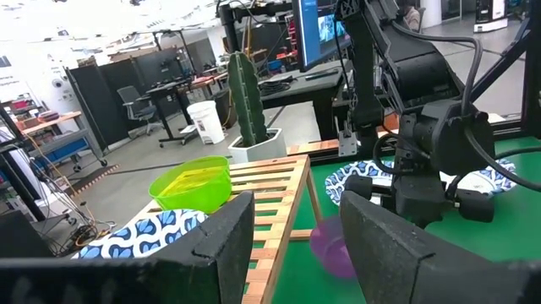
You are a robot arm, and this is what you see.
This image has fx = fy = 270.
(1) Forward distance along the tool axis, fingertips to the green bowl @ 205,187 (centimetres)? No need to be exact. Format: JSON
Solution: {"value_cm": 21}
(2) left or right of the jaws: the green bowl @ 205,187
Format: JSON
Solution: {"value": "left"}
